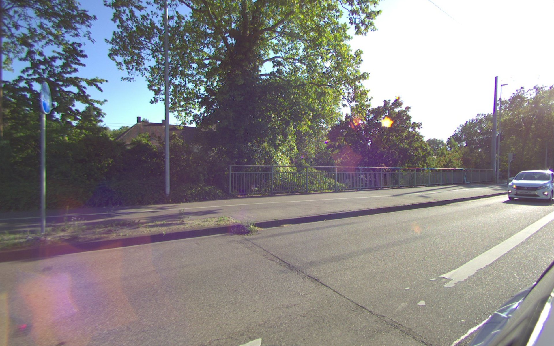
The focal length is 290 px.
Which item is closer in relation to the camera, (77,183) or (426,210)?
(77,183)

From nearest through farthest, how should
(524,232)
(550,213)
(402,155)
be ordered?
(524,232) → (550,213) → (402,155)

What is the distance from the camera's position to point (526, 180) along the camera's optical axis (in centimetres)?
1409

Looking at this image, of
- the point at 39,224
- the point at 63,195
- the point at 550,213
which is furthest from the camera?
the point at 550,213

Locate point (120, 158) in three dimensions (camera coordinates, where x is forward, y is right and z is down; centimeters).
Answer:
(1076, -575, -41)

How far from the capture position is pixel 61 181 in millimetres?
9329

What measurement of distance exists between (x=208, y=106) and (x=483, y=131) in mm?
90206

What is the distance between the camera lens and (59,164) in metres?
9.55

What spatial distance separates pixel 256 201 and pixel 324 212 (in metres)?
2.74

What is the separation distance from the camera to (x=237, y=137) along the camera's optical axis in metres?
12.7

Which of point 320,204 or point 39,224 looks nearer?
point 39,224

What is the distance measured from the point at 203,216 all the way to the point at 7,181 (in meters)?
6.58

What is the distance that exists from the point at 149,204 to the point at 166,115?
3.11m

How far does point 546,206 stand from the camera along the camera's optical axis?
443 inches

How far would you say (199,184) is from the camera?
37.1ft

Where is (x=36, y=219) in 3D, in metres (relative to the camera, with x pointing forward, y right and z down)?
(7.07, -5.84, 1.19)

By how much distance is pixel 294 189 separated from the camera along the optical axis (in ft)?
45.3

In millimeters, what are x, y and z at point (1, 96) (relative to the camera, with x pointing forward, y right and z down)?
(8917, -8475, -2208)

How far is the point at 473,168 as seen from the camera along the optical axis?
26656mm

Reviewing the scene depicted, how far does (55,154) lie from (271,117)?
8542mm

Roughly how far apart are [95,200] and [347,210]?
26.4 ft

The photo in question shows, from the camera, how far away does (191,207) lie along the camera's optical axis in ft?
29.8

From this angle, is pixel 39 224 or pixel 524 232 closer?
pixel 39 224
